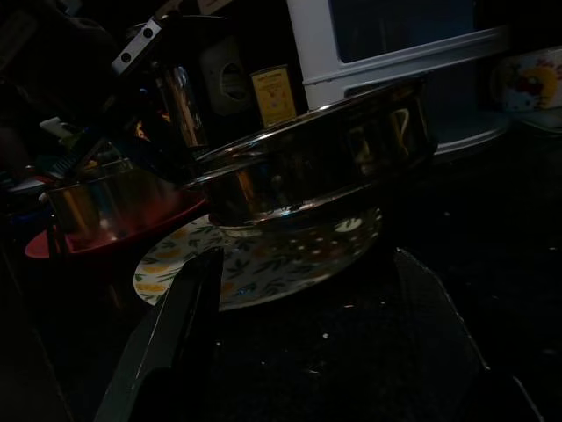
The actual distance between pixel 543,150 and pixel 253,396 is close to 33.4cm.
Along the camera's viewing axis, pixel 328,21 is 35.0cm out.
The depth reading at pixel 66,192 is 31.7cm.
